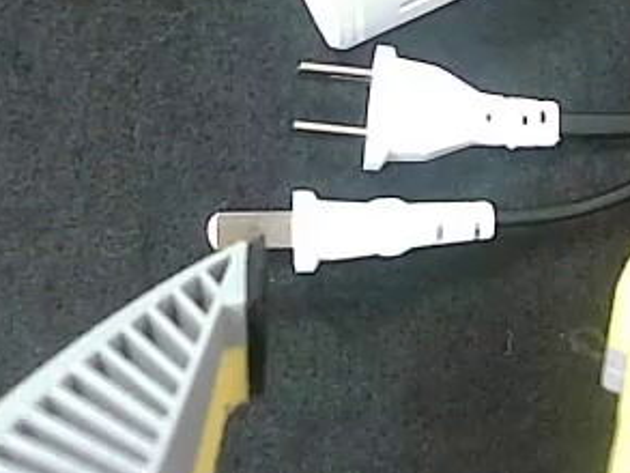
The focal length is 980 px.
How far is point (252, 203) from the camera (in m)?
0.197
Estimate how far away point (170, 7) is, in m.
0.216
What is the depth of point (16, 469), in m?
0.087
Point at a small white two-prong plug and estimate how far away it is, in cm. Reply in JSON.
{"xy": [424, 115], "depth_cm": 19.1}
